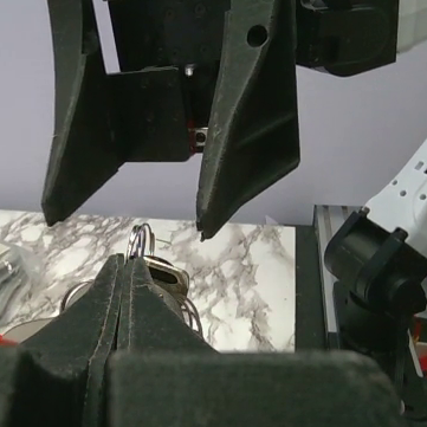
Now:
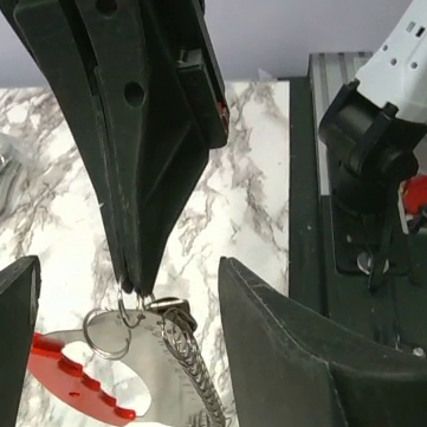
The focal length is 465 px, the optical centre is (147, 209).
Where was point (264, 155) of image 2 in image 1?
[270, 290]
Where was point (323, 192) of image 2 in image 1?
[330, 329]
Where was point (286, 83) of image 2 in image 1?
[292, 228]
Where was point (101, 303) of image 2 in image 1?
hidden
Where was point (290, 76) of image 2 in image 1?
[296, 224]
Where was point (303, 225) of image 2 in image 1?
hidden
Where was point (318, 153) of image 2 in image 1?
[324, 292]
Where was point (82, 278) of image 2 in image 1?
hidden
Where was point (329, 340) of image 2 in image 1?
on the gripper
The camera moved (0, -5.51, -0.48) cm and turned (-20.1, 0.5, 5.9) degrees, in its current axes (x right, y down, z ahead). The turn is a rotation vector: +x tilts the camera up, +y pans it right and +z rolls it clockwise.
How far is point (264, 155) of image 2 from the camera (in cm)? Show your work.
Same point in image 1: (270, 290)
Lens distortion: small
Without the rotation = (270, 290) rotated by (20.1, -0.5, -5.9) degrees = (266, 112)
Parallax in y = 112 - 155 = -43 px
Pixels from centre = 112 - 209 = -97 px
Depth = (focal length * move down - pixels from centre * move ahead) / parallax = (465 * (-5.51) - (-97) * (-0.48)) / (-43) = (-2562.15 - 46.56) / (-43) = -2608.71 / (-43) = 60.7 cm
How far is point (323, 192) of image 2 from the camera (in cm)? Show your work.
Same point in image 1: (330, 329)
Lens distortion: small
Without the rotation = (330, 329) rotated by (20.1, -0.5, -5.9) degrees = (324, 145)
Parallax in y = 145 - 192 = -47 px
Pixels from centre = 145 - 209 = -64 px
Depth = (focal length * move down - pixels from centre * move ahead) / parallax = (465 * (-5.51) - (-64) * (-0.48)) / (-47) = (-2562.15 - 30.72) / (-47) = -2592.87 / (-47) = 55.2 cm
